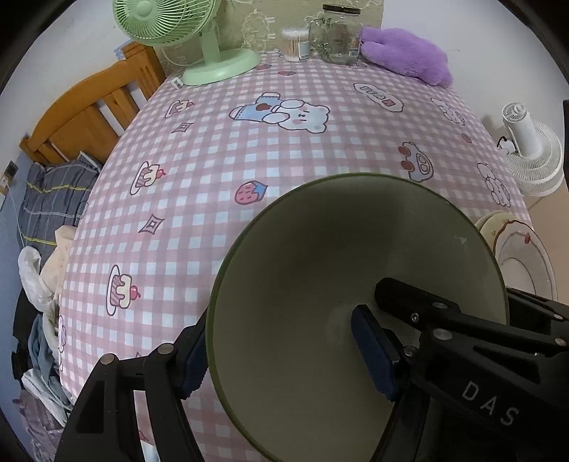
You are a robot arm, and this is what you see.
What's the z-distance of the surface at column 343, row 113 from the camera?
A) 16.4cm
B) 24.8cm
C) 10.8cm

B)

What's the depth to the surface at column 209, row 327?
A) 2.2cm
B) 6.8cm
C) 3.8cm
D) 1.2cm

B)

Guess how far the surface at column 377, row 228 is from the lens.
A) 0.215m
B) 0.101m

B)

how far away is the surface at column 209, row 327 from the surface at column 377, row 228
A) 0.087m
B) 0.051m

A)

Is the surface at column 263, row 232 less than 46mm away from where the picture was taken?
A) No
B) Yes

A)

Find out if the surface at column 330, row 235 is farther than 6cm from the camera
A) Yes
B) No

A)

